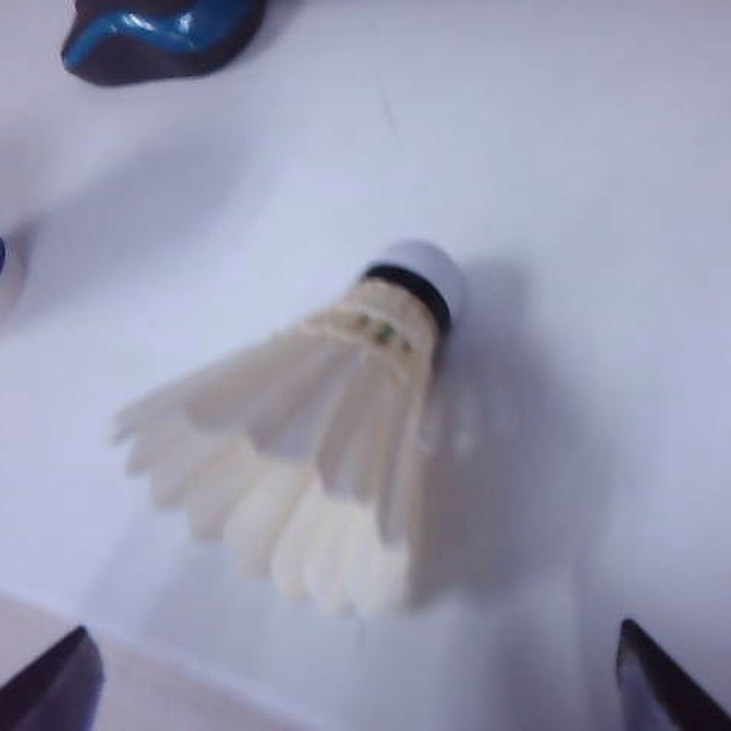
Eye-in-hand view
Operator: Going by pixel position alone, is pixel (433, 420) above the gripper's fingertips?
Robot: yes
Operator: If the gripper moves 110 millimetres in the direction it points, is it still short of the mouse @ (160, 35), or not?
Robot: yes
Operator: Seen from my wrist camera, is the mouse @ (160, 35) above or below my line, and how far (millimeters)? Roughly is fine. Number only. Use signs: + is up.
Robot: 48
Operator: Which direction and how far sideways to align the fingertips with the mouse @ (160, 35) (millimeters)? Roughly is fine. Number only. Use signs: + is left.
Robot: 104
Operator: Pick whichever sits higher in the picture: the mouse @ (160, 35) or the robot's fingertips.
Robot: the mouse @ (160, 35)
